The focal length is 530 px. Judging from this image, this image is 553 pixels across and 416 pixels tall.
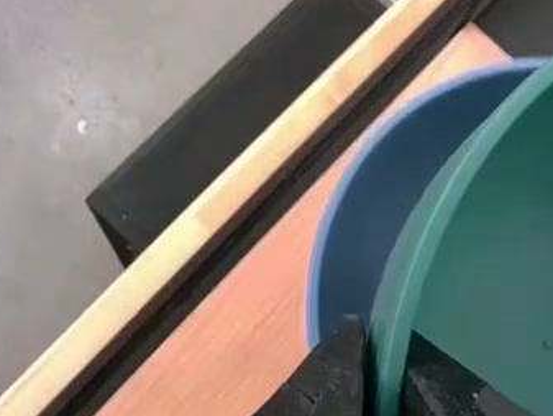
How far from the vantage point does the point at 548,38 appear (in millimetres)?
315

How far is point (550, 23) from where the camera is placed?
1.040 ft

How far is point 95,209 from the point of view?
62.8 cm

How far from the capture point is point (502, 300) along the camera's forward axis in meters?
0.119

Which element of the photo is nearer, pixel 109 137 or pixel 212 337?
pixel 212 337

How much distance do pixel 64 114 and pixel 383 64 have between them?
40.40 inches

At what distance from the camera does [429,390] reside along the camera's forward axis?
6.9cm

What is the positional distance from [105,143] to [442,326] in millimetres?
1133

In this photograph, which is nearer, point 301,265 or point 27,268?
point 301,265

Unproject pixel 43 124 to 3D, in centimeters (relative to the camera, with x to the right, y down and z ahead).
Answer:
(-48.6, -17.3, 117.3)

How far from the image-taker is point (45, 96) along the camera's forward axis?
118.8 centimetres

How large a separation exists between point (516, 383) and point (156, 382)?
14.8cm

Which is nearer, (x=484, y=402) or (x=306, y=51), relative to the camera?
(x=484, y=402)

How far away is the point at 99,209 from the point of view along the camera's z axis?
62.9 centimetres

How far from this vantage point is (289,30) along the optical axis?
0.675 meters

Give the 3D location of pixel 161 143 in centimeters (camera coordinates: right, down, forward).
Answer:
(-13.3, -7.4, 64.3)

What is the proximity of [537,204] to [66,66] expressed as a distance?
1237 millimetres

